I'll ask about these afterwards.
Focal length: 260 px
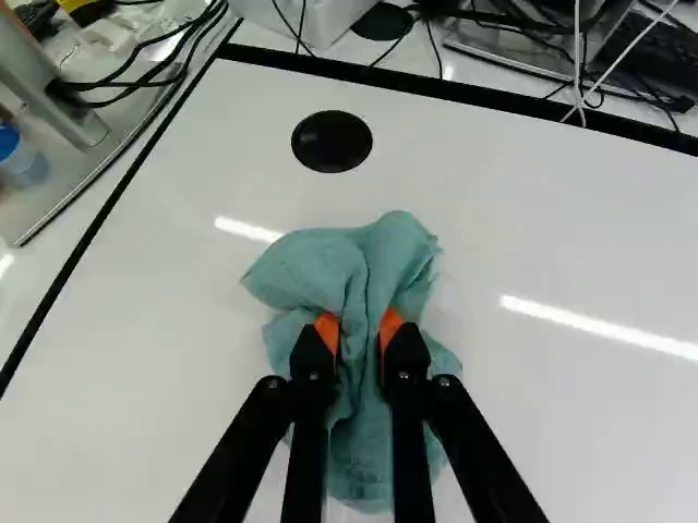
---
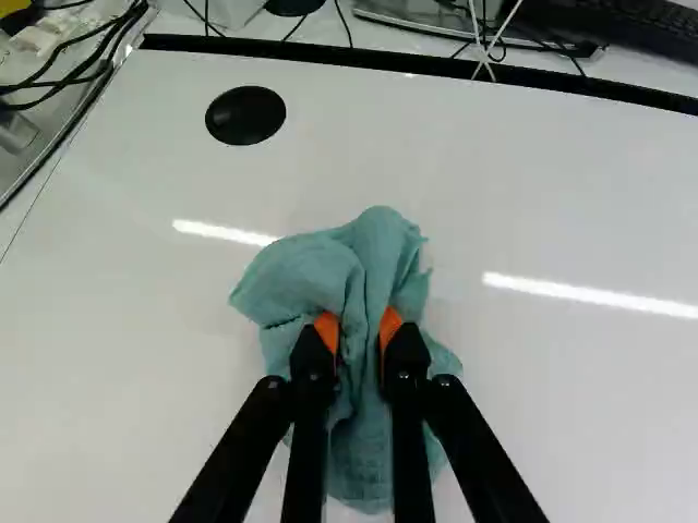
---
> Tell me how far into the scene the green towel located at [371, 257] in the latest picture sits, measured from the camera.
about 15.7 cm
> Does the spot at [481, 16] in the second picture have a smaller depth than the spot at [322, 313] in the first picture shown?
no
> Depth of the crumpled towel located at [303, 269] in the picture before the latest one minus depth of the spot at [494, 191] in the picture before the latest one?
about -8.4 cm
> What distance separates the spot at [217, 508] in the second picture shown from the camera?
about 7.9 cm
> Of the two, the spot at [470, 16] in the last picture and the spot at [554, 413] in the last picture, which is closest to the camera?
the spot at [554, 413] in the last picture
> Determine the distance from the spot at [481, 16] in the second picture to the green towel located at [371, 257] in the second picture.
about 37.0 cm
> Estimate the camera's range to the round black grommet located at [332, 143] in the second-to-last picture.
about 27.5 cm
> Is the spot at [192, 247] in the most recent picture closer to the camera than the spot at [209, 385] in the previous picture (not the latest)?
no
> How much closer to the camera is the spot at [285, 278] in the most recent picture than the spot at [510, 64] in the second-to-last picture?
14.1 cm
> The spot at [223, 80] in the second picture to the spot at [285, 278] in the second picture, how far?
about 28.5 cm
